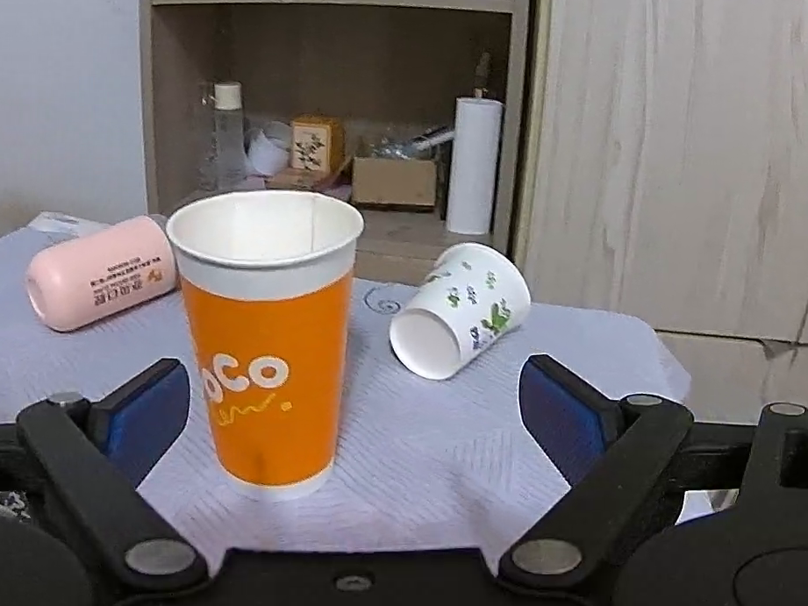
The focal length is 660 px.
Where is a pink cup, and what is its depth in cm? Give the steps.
Position in the image: (97, 285)
Endpoints: (84, 235), (116, 315)
Apparent size = sqrt((116 - 84)**2 + (315 - 235)**2) = 86 px
Actual size ~ 6.0 cm
Depth = focal length * actual size / apparent size = 660 * 6.0 / 86 = 46.0 cm
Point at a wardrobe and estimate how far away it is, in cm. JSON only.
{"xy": [755, 53], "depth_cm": 58.6}
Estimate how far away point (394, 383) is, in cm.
39.4
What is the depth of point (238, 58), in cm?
106.2
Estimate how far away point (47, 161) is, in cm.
131.0
